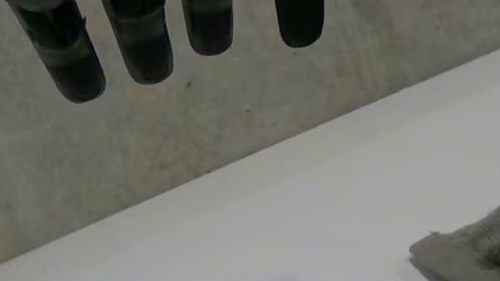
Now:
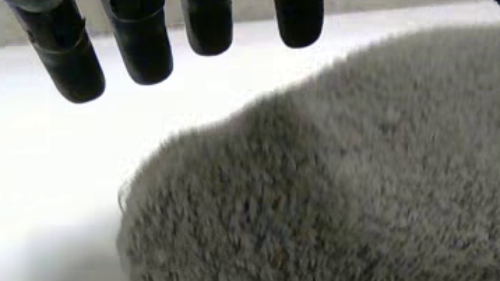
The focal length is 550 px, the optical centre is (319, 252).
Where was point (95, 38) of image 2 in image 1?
[361, 108]
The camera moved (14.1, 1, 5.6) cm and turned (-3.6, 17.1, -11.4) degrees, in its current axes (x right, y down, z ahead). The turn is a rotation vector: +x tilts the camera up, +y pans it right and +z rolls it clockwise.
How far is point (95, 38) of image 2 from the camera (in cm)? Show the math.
Match in image 1: (361, 108)
Lens distortion: small
With the camera's turn undone = (361, 108) rotated by (3.6, -17.1, 11.4) degrees = (228, 63)
Parallax in x = 228 - 95 = 133 px
Pixels from centre = 228 - 319 = -91 px
Depth = (focal length * move right - pixels from centre * move ahead) / parallax = (550 * 14.1 - (-91) * 5.6) / 133 = (7755 - (-509.6)) / 133 = 8264.6 / 133 = 62.1 cm
